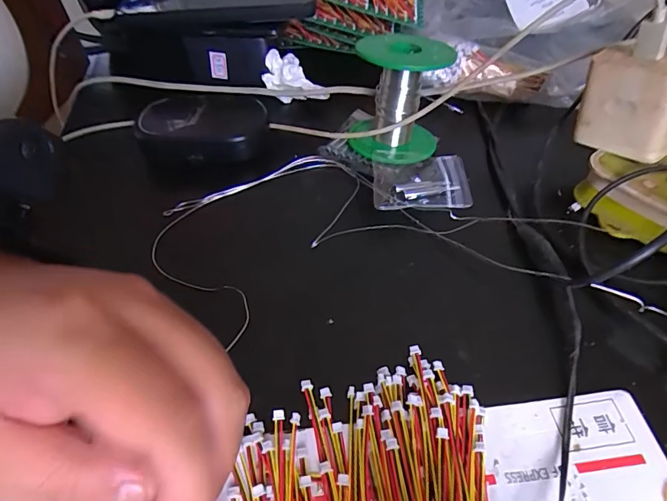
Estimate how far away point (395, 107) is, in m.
0.283
